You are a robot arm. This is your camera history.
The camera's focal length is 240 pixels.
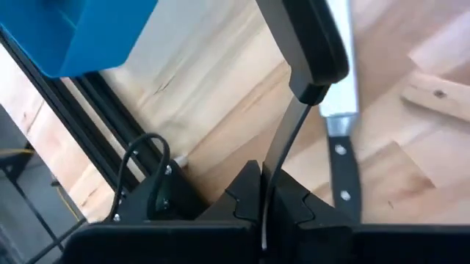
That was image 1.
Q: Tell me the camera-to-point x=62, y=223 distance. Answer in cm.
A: 168.7
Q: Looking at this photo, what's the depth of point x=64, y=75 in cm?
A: 20.8
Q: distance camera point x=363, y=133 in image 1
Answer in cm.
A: 18.2
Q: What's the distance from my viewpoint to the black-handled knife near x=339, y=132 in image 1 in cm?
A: 17.6
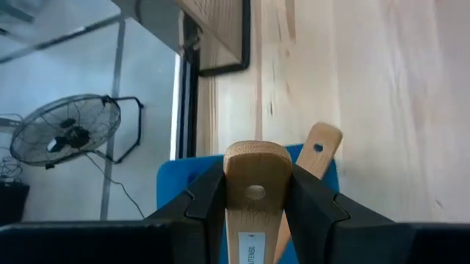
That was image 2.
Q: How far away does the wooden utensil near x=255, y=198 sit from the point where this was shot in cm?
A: 9.3
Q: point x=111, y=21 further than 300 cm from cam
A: no
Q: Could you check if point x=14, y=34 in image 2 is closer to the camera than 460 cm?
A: yes
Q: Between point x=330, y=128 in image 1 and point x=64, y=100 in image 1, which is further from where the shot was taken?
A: point x=64, y=100 in image 1
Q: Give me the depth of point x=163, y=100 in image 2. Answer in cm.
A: 153.4
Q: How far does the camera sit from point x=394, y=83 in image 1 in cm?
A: 16.8
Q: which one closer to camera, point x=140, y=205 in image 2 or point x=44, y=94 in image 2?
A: point x=140, y=205 in image 2
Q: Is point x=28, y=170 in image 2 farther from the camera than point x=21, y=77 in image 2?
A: no
